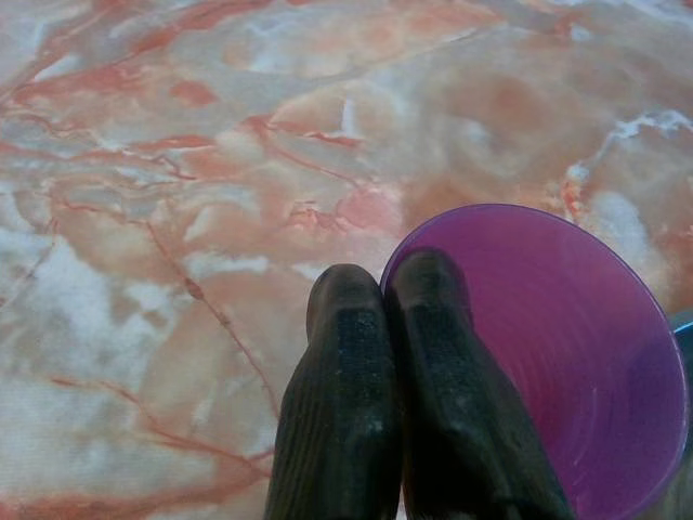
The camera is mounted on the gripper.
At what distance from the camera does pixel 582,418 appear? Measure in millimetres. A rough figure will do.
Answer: about 119 millimetres
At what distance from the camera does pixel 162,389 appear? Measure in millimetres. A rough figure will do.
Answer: about 174 millimetres
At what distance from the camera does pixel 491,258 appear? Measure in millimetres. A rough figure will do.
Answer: about 127 millimetres
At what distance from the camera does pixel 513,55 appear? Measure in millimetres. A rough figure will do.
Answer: about 306 millimetres
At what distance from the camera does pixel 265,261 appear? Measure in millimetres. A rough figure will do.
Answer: about 207 millimetres
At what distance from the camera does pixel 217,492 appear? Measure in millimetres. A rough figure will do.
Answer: about 158 millimetres
